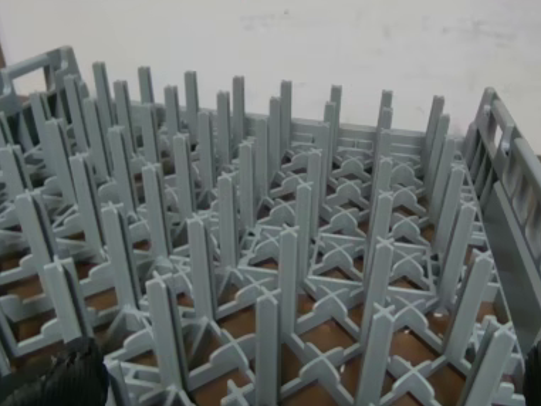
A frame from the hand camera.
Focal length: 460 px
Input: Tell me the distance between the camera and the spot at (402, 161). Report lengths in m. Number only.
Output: 0.524
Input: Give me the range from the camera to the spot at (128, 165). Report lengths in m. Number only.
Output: 0.422
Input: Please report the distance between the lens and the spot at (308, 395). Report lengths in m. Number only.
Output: 0.264
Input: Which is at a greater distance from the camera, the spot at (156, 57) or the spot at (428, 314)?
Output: spot at (156, 57)
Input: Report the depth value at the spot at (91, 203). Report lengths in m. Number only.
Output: 0.349
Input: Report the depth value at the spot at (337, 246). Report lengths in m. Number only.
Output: 0.378
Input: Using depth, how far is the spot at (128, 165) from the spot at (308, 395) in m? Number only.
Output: 0.260
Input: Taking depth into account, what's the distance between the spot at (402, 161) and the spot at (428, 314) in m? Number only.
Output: 0.243
